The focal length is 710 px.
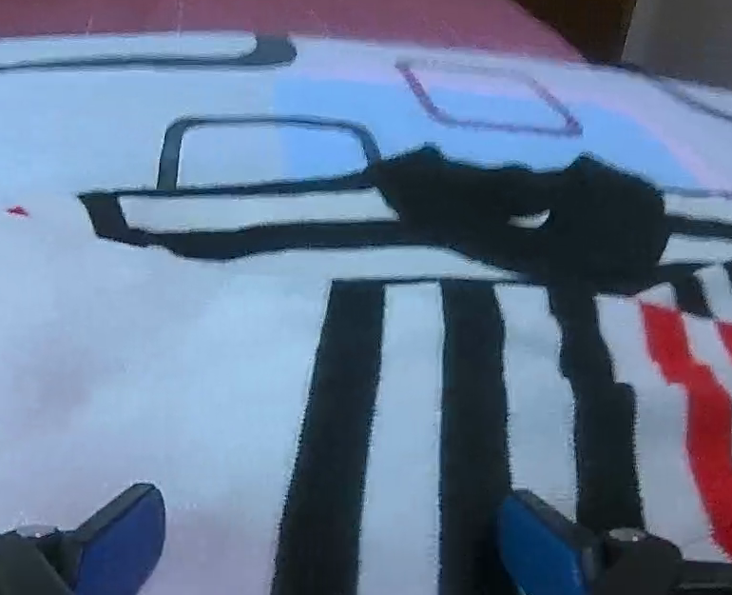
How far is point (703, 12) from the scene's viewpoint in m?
2.859

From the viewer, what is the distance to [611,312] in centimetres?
24.7

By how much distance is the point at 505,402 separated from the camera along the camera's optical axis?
8.01 inches

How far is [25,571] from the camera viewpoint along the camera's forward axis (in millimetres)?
82

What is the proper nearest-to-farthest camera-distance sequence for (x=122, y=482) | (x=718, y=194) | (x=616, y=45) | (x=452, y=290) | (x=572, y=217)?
(x=122, y=482)
(x=452, y=290)
(x=572, y=217)
(x=718, y=194)
(x=616, y=45)

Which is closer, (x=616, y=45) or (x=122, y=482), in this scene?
(x=122, y=482)

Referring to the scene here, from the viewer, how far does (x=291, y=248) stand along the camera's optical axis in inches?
10.57

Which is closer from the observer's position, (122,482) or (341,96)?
(122,482)

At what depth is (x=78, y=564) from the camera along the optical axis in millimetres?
99

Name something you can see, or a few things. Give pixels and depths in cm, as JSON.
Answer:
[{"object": "shirt", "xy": [178, 371], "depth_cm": 19.6}]

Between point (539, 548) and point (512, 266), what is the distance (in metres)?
0.181

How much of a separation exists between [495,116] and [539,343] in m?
0.252

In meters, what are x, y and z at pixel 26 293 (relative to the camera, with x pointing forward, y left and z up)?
(0.201, 0.105, 0.002)

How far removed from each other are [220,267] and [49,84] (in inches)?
9.18

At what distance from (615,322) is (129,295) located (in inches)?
6.60

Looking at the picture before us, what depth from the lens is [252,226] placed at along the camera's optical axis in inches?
10.89

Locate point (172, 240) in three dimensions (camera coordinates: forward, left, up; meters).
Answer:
(0.254, 0.071, 0.022)

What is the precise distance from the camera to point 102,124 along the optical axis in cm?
34.8
